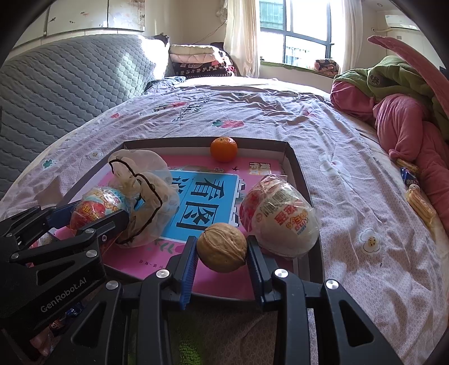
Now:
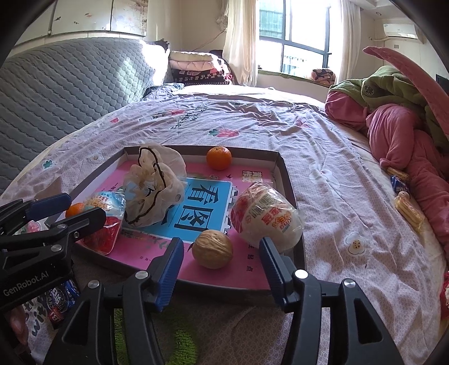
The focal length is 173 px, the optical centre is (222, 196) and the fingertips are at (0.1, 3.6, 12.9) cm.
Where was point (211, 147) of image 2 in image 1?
[215, 138]
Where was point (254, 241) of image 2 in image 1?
[264, 242]
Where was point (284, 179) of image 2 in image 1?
[295, 171]
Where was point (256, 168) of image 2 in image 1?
[264, 160]
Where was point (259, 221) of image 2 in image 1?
[272, 220]
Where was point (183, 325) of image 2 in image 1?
[189, 336]
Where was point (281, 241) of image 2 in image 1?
[294, 245]
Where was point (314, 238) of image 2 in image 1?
[329, 236]
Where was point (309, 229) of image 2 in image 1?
[323, 226]
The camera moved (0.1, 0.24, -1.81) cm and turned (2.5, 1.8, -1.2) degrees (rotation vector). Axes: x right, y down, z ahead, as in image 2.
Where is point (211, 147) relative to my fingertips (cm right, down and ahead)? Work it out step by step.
Match in image 1: (215, 138)
Lens distortion: small
Without the rotation = (215, 138) rotated by (-2.5, -1.8, 1.2) degrees = (211, 146)
Parallax in y = 146 - 147 = -1 px, too small to triangulate
Depth by eye ~ 28.3 cm
Right of the camera ~ -1.9 cm
Down from the camera ~ -8.3 cm
From the fingertips = (right, down, depth) - fingertips = (-1.9, -8.3, 28.3) - (0.1, 3.6, 12.9) = (-2.0, -11.9, 15.4) cm
Is that point where the fingertips would close? no
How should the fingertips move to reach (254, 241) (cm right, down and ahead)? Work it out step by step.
Match in image 1: (264, 242)
Lens distortion: small
Without the rotation = (264, 242) rotated by (-2.5, -1.8, 1.2) degrees = (258, 251)
Parallax in y = 251 - 241 = 10 px
Pixels from centre = 251 - 196 = 55 px
Depth = (focal length * move down - pixels from centre * move ahead) / parallax = (173 * 0.24 - 55 * (-1.81)) / 10 = (41.52 - (-99.55)) / 10 = 141.07 / 10 = 14.1 cm
Right of the camera = (x - centre x) * depth / focal length = (254 - 222) * 14.1 / 173 = 2.6 cm
Down from the camera = (y - centre y) * depth / focal length = (241 - 196) * 14.1 / 173 = 3.7 cm
From the fingertips = (right, down, depth) - fingertips = (2.6, 3.7, 14.1) - (0.1, 3.6, 12.9) = (2.5, 0.1, 1.2) cm
Is that point where the fingertips would close? maybe
